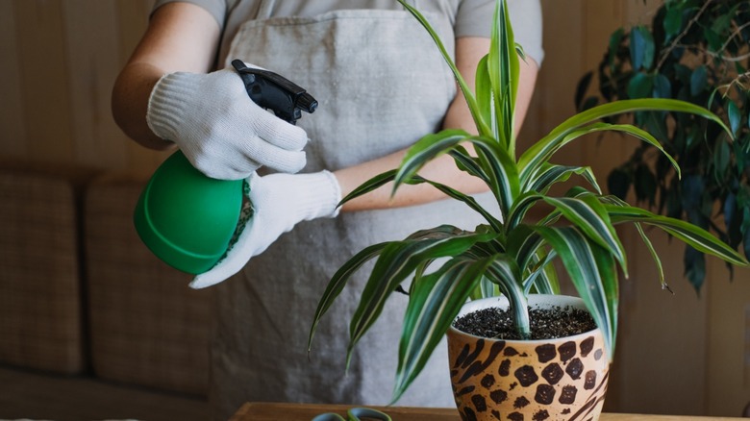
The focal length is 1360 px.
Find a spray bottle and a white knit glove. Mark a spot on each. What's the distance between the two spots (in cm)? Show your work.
Spray bottle: pixel (203, 200), depth ≈ 131.2 cm
White knit glove: pixel (223, 126), depth ≈ 133.2 cm
Difference across the image ≈ 7.5 cm
Depth difference = 133.2 − 131.2 = 2.0 cm
Straight-line distance = √(difference across the image² + depth difference²) = √(7.5² + 2.0²) = 7.8 cm
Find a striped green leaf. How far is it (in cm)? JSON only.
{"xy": [599, 113], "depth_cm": 109.3}
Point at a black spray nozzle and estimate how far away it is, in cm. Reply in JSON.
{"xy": [275, 92], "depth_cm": 132.3}
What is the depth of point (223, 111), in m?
1.33
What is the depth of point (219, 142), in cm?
132.1
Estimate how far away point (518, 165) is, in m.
1.14
